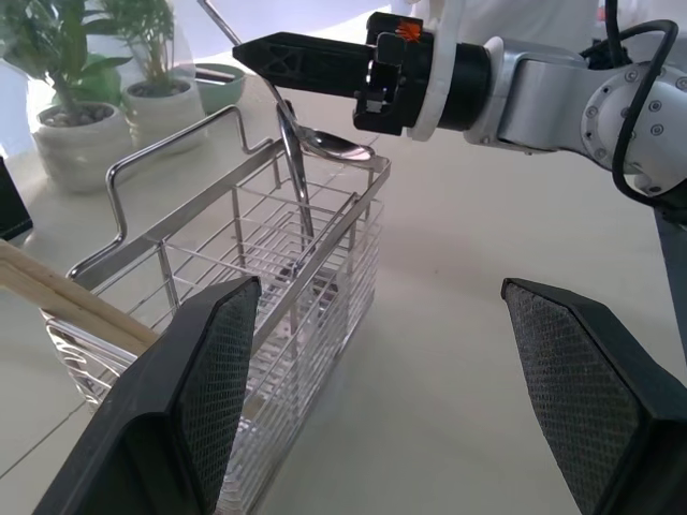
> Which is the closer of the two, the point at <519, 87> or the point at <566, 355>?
the point at <566, 355>
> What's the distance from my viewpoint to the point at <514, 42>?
about 8.8 inches
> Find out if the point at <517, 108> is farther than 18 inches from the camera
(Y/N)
N
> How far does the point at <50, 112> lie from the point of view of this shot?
about 18.4 inches
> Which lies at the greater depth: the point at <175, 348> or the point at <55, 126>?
the point at <55, 126>
